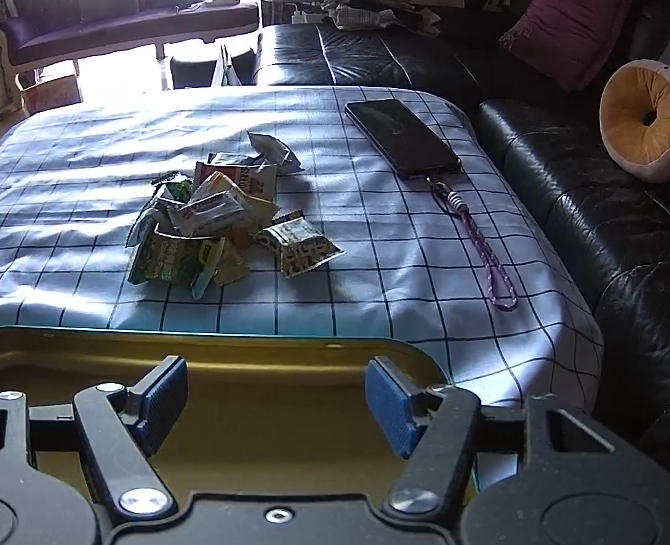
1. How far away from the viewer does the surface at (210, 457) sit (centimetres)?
24.3
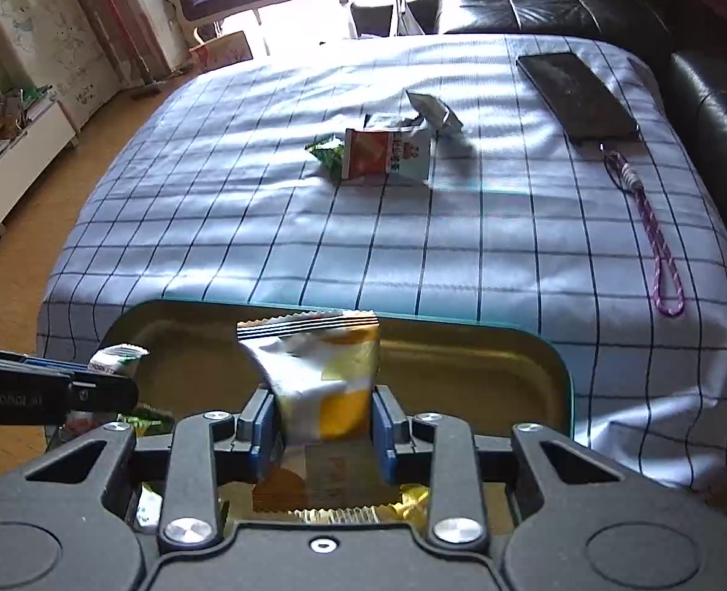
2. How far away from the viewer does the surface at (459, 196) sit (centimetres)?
36.3
